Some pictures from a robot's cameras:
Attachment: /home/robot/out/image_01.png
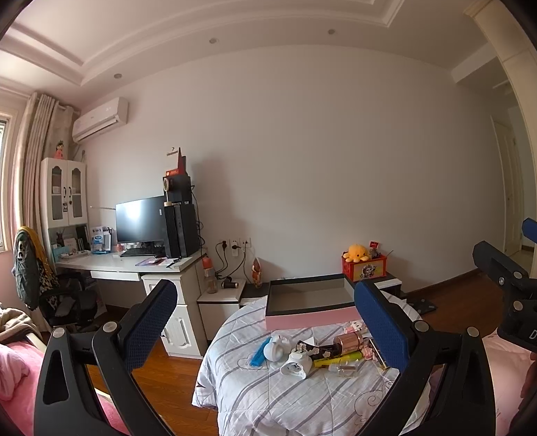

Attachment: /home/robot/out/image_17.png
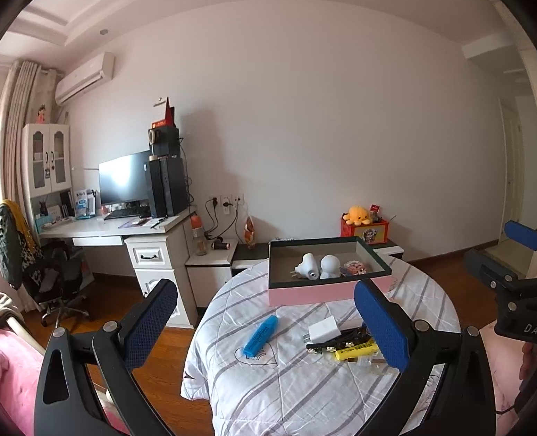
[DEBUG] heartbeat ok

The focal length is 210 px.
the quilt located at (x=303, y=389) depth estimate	0.22 m.
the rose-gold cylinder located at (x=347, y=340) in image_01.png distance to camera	0.36 m.
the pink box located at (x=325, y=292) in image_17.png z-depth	0.42 m.
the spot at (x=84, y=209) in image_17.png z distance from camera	1.47 m.
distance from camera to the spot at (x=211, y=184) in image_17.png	1.51 m.
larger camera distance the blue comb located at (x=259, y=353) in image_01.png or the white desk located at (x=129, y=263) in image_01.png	The white desk.
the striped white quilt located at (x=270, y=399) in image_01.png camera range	0.28 m.
